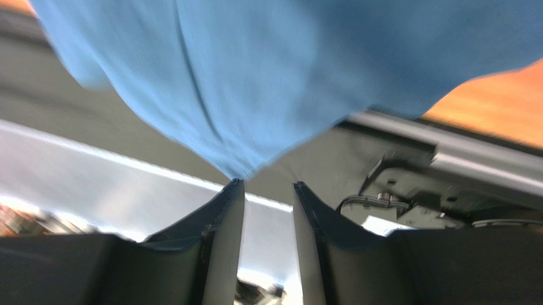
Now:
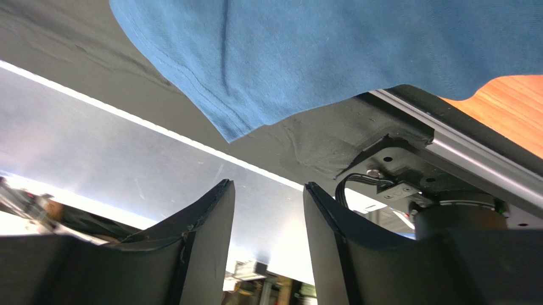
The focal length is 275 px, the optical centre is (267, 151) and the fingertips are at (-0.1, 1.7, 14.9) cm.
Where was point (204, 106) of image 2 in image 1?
[208, 155]
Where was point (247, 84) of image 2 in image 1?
[234, 131]
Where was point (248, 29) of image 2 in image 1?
[218, 90]
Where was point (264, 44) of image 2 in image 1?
[235, 98]
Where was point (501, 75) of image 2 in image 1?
[464, 80]
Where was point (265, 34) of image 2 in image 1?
[234, 90]
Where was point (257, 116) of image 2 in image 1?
[253, 156]
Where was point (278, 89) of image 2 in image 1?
[262, 130]
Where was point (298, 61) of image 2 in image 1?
[268, 104]
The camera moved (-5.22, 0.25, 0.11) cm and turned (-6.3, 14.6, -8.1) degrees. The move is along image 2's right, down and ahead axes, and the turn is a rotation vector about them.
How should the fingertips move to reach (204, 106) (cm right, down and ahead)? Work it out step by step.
Match in image 1: (208, 155)
Lens distortion: small
Without the rotation = (208, 155) rotated by (6.3, -14.6, 8.1) degrees = (130, 109)
Shift in x = 130 - 204 = -74 px
Pixels from centre = 130 - 267 = -137 px
Depth = (focal length · move right - pixels from centre · move ahead) / shift = (275 · (-5.22) - (-137) · 0.11) / (-74) = (-1435.5 - (-15.07)) / (-74) = -1420.43 / (-74) = 19.2 cm
Right of the camera = (x - centre x) · depth / focal length = (204 - 267) · 19.2 / 275 = -4.4 cm
Down from the camera = (y - centre y) · depth / focal length = (106 - 151) · 19.2 / 275 = -3.1 cm
From the fingertips = (right, down, depth) - fingertips = (-4.4, -3.1, 19.2) - (-0.1, 1.7, 14.9) = (-4.3, -4.8, 4.3) cm
Would the fingertips close on that exact spot? no
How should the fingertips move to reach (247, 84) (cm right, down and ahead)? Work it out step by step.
Match in image 1: (234, 131)
Lens distortion: small
Without the rotation = (234, 131) rotated by (6.3, -14.6, 8.1) degrees = (164, 88)
Shift in x = 164 - 247 = -83 px
Pixels from centre = 164 - 267 = -103 px
Depth = (focal length · move right - pixels from centre · move ahead) / shift = (275 · (-5.22) - (-103) · 0.11) / (-83) = (-1435.5 - (-11.33)) / (-83) = -1424.17 / (-83) = 17.2 cm
Right of the camera = (x - centre x) · depth / focal length = (247 - 267) · 17.2 / 275 = -1.3 cm
Down from the camera = (y - centre y) · depth / focal length = (84 - 151) · 17.2 / 275 = -4.2 cm
From the fingertips = (right, down, depth) - fingertips = (-1.3, -4.2, 17.2) - (-0.1, 1.7, 14.9) = (-1.2, -5.9, 2.3) cm
Would the fingertips close on that exact spot? no
